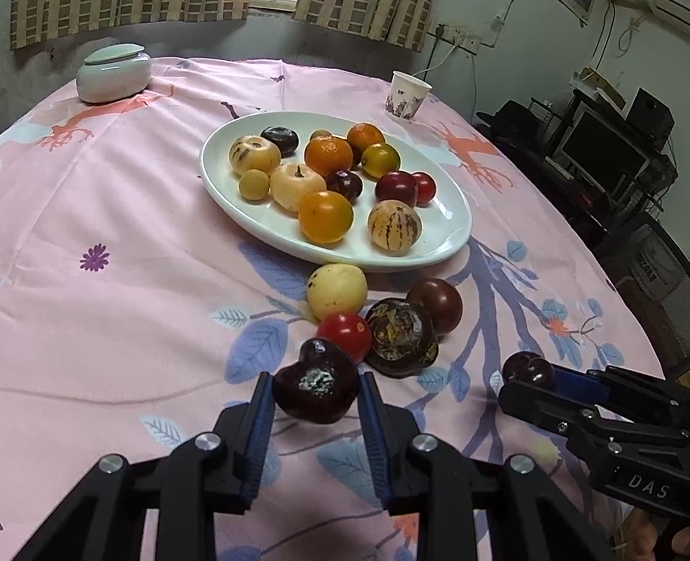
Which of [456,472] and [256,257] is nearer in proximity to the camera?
[456,472]

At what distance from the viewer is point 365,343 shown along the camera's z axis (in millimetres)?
172

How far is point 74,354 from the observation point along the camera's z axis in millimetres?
136

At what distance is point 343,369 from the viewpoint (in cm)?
11.9

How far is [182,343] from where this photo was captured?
0.542ft

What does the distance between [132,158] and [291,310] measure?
247 millimetres

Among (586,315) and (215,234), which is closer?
(215,234)

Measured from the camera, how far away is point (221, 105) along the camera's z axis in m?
0.38

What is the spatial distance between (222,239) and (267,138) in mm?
139

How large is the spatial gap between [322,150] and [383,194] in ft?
0.23

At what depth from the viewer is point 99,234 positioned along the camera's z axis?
0.648 feet

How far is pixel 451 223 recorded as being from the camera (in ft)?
0.99

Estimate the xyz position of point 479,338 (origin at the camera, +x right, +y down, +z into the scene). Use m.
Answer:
(0.104, 0.043, 0.234)

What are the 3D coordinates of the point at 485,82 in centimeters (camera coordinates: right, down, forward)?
(65.3, -89.4, 118.6)

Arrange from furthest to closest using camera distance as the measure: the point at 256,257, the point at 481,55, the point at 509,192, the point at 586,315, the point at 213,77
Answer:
the point at 481,55 > the point at 213,77 > the point at 509,192 > the point at 586,315 > the point at 256,257

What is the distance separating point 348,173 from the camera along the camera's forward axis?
284 millimetres

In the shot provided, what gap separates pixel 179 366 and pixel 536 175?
1.27 metres
